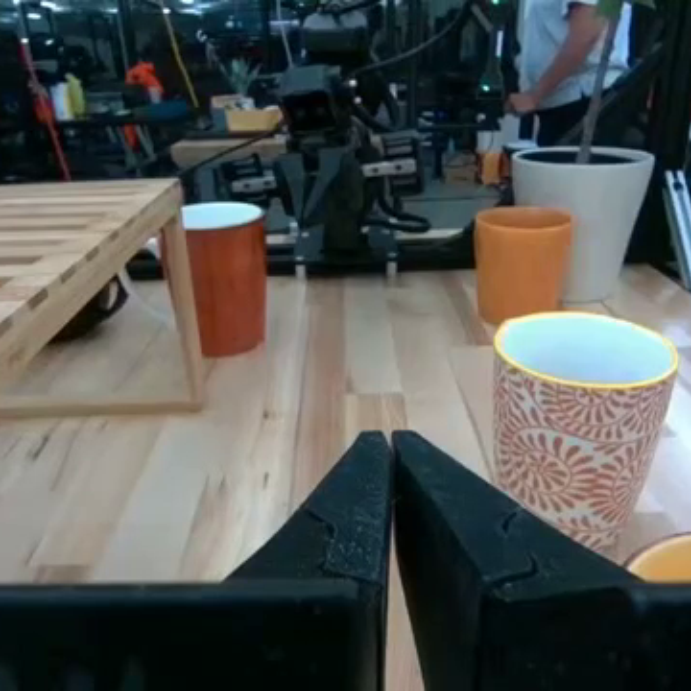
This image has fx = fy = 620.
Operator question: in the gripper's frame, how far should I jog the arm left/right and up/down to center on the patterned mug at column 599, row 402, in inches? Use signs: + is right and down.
+4.6, +2.6
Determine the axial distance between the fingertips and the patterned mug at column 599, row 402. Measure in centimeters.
16.9
